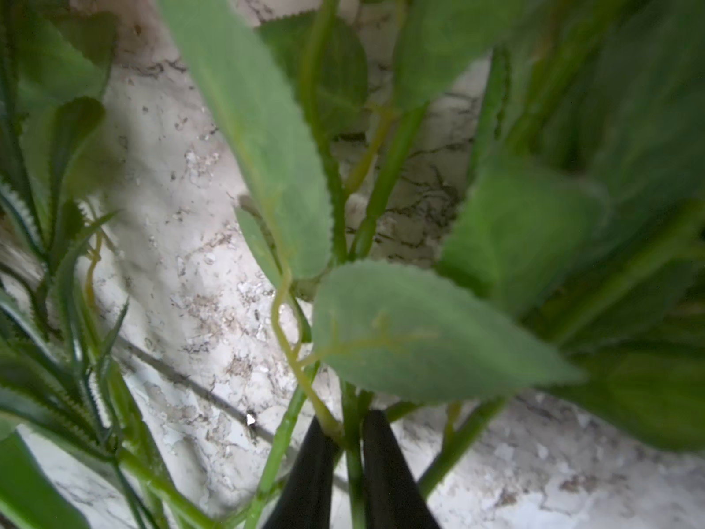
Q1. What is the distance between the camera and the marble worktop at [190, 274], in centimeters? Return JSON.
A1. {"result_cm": 11.9}

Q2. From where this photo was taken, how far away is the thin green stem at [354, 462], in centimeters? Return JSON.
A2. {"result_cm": 8.3}

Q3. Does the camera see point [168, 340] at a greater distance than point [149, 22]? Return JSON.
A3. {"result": true}

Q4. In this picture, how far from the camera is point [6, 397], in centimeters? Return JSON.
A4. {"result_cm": 9.8}

